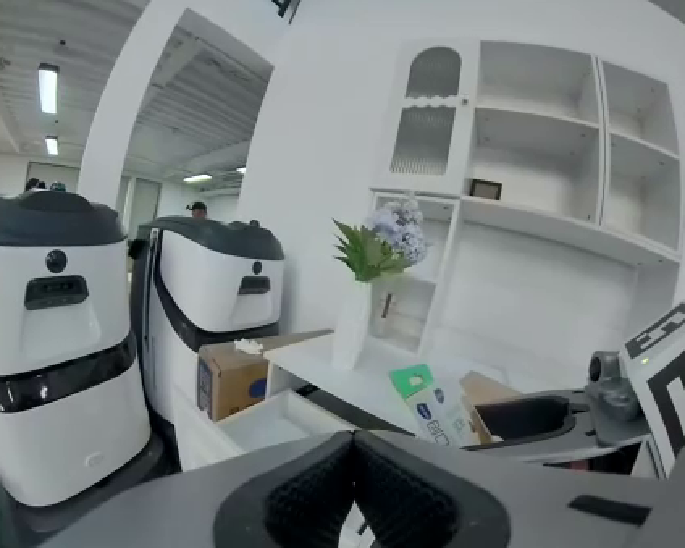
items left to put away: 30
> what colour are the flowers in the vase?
pale blue-purple
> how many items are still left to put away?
30 items
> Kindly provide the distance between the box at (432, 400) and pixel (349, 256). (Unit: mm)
Approximately 393 millimeters.
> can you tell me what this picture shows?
a gripper's view of a white desk and shelf unit with a vase of flowers, an open drawer, some packaging and a cardboard box, with two big white and black machines on the left.
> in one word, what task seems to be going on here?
tidying
